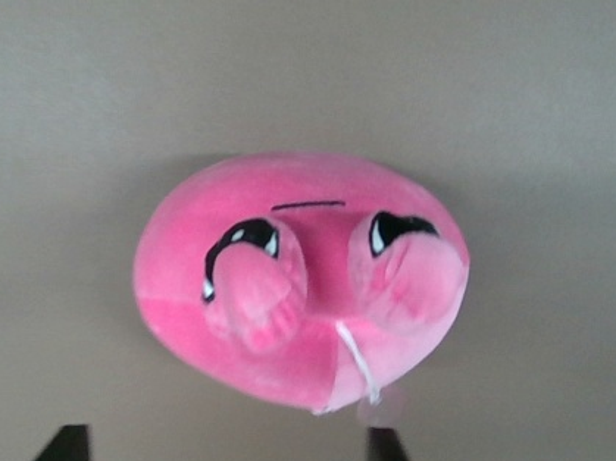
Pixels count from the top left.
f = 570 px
Prompt: distance from camera to the point at (337, 331)?
Response: 10.3 in

Prompt: Guess how far the point at (449, 90) is from the lens.
Response: 15.7 in

Prompt: Give the 3D distance separating the point at (449, 90) and the point at (291, 388).
Response: 9.1 in

